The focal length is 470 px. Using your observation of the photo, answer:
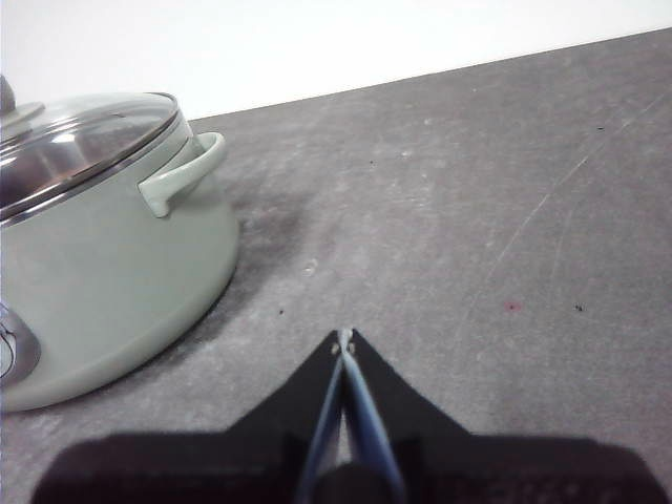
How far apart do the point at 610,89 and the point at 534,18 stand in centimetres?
21.1

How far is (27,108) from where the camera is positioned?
1.049 ft

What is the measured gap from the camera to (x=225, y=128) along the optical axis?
0.76m

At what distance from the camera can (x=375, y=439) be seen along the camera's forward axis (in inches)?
3.29

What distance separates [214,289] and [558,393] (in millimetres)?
230

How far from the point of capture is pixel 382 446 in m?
0.08

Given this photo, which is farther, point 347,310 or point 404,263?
point 404,263

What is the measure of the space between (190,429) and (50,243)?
5.08 inches

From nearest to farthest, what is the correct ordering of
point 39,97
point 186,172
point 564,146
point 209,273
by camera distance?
point 186,172
point 209,273
point 564,146
point 39,97

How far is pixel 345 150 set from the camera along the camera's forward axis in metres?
0.56

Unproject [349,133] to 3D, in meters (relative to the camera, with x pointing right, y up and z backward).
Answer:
(0.006, 0.150, -0.608)

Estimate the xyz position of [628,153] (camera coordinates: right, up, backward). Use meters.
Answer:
(0.240, 0.082, -0.403)

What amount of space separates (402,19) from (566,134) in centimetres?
35.4

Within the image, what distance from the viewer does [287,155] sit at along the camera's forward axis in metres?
0.60

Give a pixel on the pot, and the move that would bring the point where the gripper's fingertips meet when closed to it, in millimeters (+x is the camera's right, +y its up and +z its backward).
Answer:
[105, 263], offset (-137, 19, -139)

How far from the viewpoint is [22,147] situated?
34.1 cm

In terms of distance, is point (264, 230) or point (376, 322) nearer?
point (376, 322)

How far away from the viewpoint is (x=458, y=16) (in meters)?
0.68
